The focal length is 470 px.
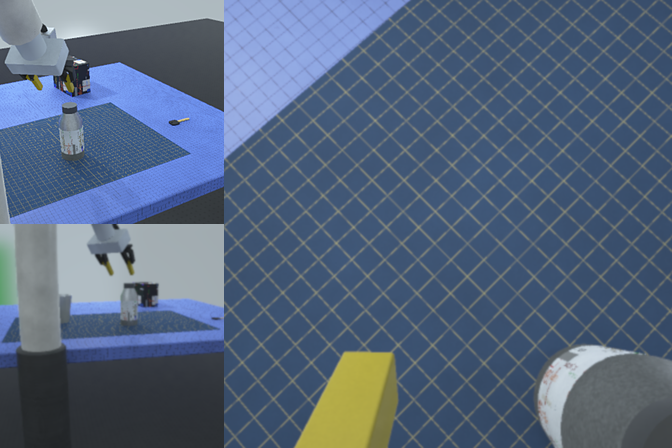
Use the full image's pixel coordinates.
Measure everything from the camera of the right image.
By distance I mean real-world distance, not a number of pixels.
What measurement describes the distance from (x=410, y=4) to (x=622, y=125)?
0.129m

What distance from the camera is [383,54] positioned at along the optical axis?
0.251 metres

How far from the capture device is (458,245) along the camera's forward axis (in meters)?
0.228

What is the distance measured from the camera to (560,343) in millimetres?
216

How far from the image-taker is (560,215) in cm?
22.8

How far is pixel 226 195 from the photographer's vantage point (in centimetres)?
23.9

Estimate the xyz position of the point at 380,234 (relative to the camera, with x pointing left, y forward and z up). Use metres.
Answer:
(0.032, 0.231, -0.005)

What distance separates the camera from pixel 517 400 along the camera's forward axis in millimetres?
212

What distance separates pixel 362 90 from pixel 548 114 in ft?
0.317

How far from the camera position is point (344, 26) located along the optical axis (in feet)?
0.838

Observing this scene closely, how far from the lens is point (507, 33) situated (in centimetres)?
25.0

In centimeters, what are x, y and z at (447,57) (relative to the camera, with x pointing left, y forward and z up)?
(0.0, 24.8, 8.7)

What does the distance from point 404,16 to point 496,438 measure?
215 mm

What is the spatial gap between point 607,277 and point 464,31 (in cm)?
14.7

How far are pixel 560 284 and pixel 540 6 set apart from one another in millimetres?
149

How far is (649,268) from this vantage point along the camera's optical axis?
22.1cm

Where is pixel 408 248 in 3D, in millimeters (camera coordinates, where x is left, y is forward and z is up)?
(19, 229, -12)
